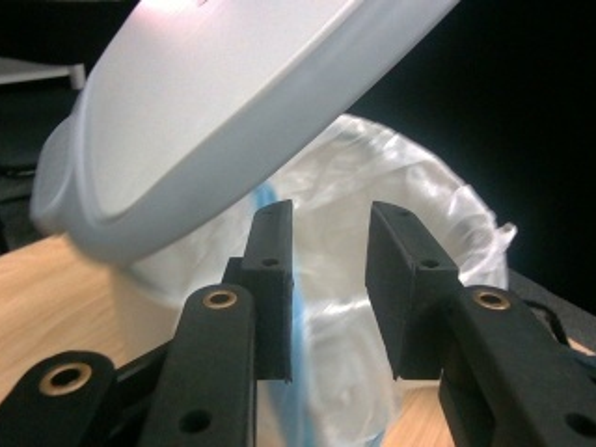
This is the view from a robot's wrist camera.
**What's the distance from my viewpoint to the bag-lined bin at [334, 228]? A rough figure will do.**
The camera is 0.32 m from the bag-lined bin at [334, 228].

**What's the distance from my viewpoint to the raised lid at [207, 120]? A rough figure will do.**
The camera is 0.10 m from the raised lid at [207, 120].

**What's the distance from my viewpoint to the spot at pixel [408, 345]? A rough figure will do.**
The camera is 0.08 m from the spot at pixel [408, 345].

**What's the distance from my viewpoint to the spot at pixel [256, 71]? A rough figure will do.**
The camera is 0.10 m from the spot at pixel [256, 71].

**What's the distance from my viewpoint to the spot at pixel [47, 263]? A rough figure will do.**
The camera is 0.45 m from the spot at pixel [47, 263].

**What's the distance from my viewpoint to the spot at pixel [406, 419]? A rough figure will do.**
The camera is 0.38 m from the spot at pixel [406, 419].

